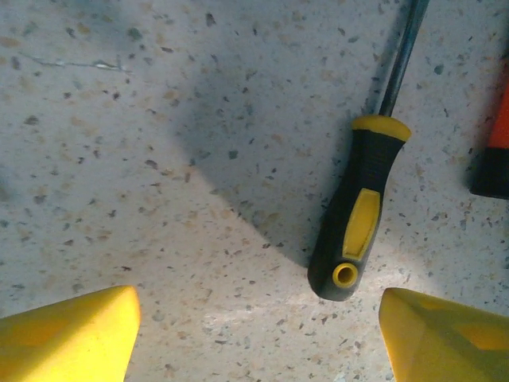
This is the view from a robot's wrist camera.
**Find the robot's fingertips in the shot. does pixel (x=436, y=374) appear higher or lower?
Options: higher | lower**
lower

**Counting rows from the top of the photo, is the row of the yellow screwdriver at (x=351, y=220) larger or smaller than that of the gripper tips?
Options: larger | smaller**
smaller

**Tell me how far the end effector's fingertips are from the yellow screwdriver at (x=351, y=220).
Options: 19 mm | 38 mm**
38 mm

